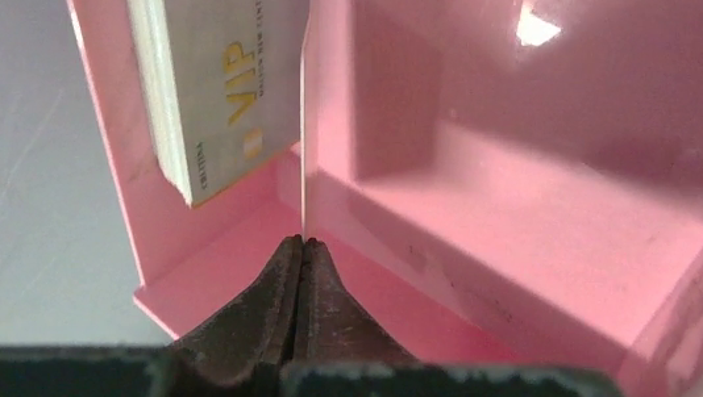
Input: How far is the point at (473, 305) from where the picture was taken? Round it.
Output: 20cm.
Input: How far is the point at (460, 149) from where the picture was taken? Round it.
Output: 17cm.
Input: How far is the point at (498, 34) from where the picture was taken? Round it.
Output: 14cm.
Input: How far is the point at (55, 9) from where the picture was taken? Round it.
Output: 19cm.
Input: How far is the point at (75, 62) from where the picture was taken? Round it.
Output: 21cm.
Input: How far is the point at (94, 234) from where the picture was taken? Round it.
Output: 28cm.
